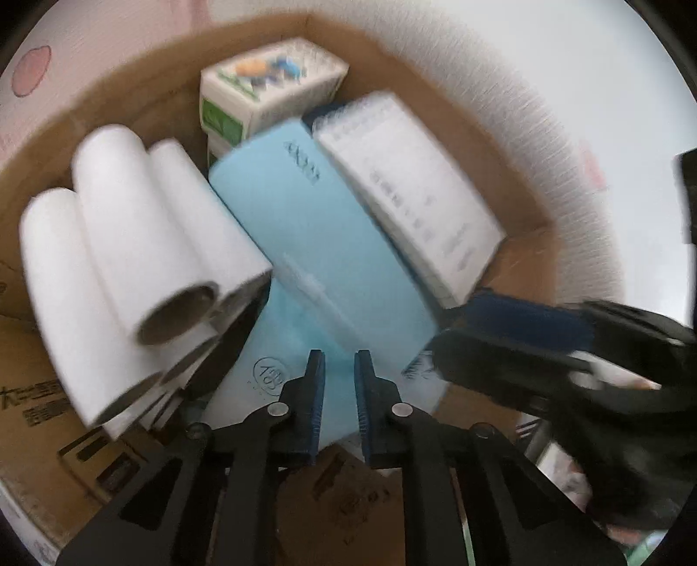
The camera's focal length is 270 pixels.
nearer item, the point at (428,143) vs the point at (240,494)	The point at (240,494).
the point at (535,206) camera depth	19.0 cm.
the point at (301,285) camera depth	18.0 cm.
